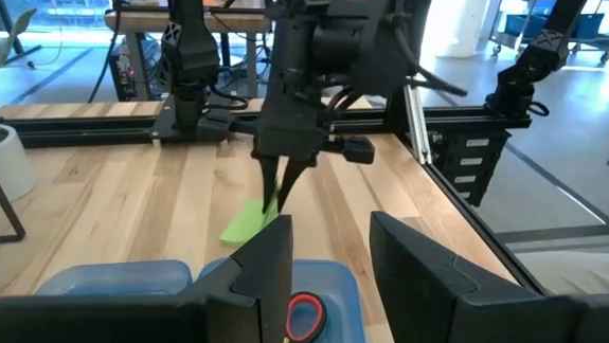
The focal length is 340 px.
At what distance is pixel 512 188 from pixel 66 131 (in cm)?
214.0

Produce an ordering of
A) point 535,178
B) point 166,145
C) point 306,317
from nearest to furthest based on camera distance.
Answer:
point 306,317
point 166,145
point 535,178

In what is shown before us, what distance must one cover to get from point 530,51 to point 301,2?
499 millimetres

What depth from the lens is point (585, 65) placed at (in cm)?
407.8

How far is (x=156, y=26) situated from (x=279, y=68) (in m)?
1.57

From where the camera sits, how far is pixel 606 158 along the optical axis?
2.32 metres

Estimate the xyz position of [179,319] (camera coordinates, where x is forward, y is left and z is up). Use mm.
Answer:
(35, 13, -15)

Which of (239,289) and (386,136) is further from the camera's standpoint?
(386,136)

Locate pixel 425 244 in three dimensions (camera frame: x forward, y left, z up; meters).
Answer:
(0.082, -0.029, -0.017)

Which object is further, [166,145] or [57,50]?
[57,50]

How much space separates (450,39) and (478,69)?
469mm

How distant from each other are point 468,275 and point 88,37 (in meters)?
4.41

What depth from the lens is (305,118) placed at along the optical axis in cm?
29.9

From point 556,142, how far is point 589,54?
2.49m

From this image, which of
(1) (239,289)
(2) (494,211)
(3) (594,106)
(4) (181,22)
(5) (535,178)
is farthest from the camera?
(3) (594,106)

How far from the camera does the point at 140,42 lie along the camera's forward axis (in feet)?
5.52

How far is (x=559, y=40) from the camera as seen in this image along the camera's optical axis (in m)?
0.55

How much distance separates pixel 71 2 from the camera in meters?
3.34

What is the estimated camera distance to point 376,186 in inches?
19.44

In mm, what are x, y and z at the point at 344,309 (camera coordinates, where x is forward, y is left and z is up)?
(315, -37, -126)

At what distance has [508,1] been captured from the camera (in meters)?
3.81

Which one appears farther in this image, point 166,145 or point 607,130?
point 607,130

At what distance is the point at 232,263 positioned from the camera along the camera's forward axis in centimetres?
7.2
